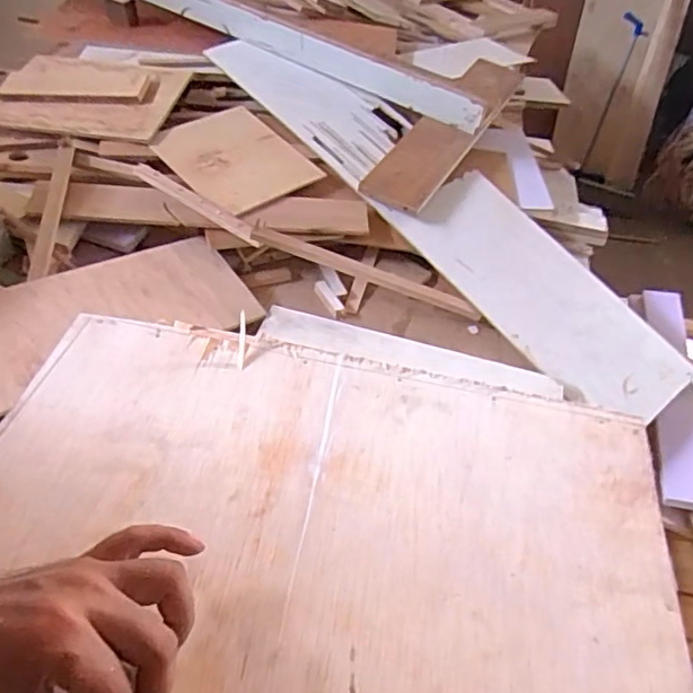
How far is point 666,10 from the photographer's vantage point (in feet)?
6.960

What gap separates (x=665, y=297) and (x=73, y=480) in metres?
1.166

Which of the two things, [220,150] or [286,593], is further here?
[220,150]

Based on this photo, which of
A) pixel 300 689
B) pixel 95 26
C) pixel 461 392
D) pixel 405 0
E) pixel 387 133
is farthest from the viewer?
pixel 405 0

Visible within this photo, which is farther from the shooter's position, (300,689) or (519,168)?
(519,168)

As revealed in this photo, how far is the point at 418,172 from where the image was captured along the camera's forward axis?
112.7 centimetres

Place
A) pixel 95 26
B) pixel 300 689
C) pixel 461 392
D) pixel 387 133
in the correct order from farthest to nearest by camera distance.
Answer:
pixel 95 26, pixel 387 133, pixel 461 392, pixel 300 689

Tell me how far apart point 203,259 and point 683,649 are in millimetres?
836

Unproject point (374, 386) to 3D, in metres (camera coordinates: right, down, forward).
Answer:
(0.023, 0.033, 0.517)

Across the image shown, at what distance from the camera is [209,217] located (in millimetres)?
1007

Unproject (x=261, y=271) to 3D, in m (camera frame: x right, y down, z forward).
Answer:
(-0.143, -0.127, 1.065)

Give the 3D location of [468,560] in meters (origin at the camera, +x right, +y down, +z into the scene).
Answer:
(0.082, 0.142, 0.418)

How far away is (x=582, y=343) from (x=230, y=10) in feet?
3.159

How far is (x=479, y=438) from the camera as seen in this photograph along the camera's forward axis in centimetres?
49.0

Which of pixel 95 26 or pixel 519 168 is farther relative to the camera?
pixel 95 26

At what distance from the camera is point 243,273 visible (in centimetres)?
107.0

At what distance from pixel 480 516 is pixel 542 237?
32.04 inches

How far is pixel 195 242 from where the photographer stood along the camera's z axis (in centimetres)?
102.6

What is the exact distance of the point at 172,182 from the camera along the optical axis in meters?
1.040

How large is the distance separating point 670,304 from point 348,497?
104.7 cm

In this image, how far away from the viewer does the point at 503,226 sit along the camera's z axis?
3.625 feet

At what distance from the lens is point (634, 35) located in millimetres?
2196

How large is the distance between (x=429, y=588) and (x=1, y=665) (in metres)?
0.236
